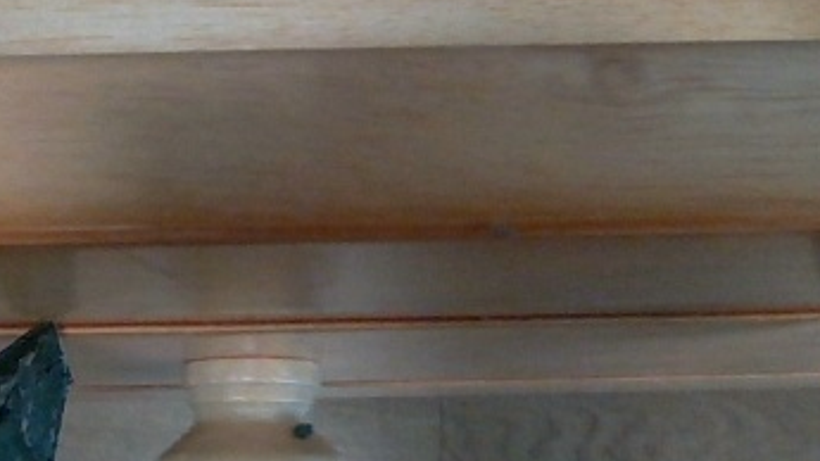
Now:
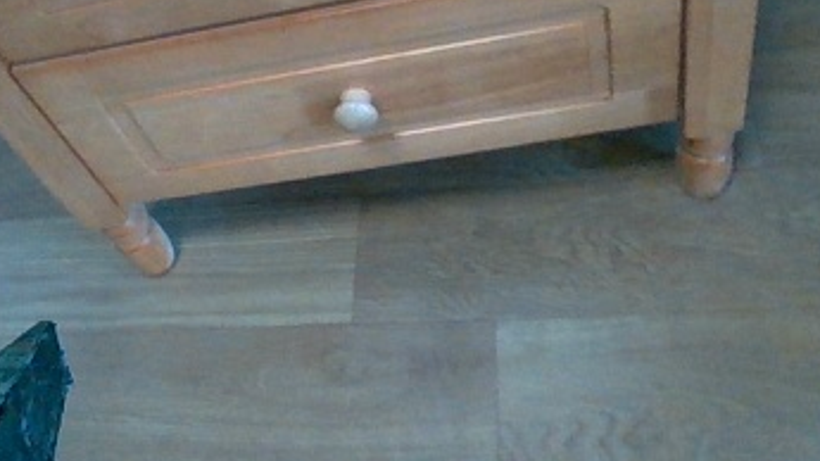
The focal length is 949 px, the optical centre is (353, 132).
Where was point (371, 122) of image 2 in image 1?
hidden
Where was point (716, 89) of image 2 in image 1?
out of view
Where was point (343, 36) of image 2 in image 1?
out of view
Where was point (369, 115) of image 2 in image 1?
hidden
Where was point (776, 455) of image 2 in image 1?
out of view
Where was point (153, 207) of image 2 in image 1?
out of view
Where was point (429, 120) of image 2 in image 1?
hidden
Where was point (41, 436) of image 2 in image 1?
on the gripper
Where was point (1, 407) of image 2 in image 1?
on the gripper
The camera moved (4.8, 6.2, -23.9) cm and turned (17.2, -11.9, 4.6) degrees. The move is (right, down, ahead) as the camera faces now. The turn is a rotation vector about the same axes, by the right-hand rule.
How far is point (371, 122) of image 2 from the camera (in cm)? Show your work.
Same point in image 1: hidden, so can't triangulate
Estimated depth ≈ 55.5 cm
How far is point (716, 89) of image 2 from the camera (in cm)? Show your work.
Same point in image 1: out of view, so can't triangulate
Estimated depth ≈ 55.5 cm
